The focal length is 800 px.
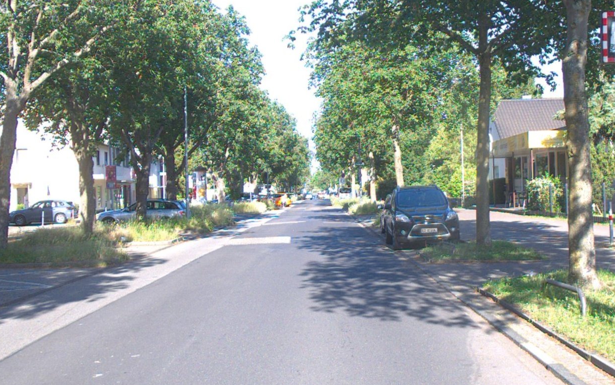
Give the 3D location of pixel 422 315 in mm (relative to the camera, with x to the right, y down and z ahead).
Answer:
(1426, 1455, 9954)

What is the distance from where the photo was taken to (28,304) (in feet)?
41.0

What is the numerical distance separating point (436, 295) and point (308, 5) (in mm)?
8476

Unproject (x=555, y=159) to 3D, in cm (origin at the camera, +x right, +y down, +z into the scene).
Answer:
(1203, -153, 3839)

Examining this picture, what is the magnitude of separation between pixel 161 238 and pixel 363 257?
34.8ft

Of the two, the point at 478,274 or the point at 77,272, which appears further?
the point at 77,272

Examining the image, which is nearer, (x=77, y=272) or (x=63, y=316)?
(x=63, y=316)

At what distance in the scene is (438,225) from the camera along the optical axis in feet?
69.3

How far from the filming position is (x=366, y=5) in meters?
19.2

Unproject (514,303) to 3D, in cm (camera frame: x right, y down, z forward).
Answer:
(263, 135, 1015)

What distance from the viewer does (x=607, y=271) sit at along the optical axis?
1265 centimetres

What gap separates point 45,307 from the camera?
12106 mm

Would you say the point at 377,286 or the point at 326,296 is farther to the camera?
the point at 377,286

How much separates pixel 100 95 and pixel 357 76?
450 inches

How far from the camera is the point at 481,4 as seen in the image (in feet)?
49.4

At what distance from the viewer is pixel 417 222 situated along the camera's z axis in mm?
21334

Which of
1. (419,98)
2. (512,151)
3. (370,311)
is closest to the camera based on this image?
(370,311)

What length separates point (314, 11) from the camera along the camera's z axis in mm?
18265

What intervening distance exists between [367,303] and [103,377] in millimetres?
4899

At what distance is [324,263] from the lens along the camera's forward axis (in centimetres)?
1754

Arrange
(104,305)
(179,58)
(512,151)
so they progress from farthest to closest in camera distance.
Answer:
1. (512,151)
2. (179,58)
3. (104,305)

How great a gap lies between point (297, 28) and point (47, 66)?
31.7ft

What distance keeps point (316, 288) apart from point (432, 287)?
1.91 metres
